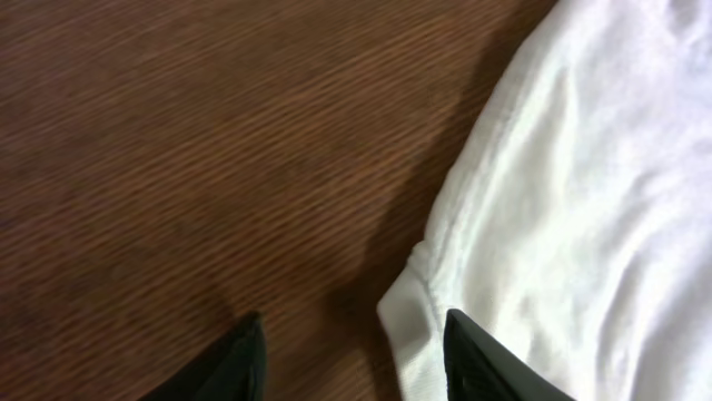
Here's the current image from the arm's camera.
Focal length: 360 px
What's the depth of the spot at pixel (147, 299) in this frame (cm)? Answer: Around 11 centimeters
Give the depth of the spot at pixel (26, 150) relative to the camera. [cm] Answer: Around 11 centimeters
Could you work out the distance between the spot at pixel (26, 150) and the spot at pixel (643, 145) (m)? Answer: Around 0.21 meters
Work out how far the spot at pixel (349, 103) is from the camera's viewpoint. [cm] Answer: Around 12 centimeters
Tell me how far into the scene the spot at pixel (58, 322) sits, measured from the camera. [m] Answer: Around 0.10 meters
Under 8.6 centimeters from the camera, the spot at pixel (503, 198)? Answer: No
